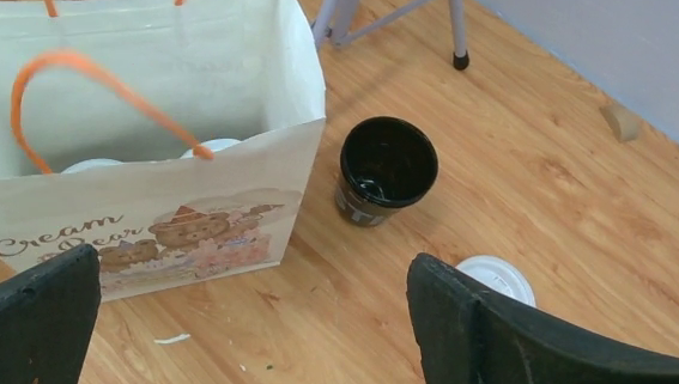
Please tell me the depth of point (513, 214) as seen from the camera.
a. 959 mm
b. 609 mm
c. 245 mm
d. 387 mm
b
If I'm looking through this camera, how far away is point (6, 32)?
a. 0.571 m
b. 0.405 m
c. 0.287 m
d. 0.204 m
c
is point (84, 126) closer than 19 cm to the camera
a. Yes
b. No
b
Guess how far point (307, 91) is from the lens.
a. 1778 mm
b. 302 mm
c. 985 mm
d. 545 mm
b
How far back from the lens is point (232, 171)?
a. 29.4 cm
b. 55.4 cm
a
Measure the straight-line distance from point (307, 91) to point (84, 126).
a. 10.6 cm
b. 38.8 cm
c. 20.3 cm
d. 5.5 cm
c
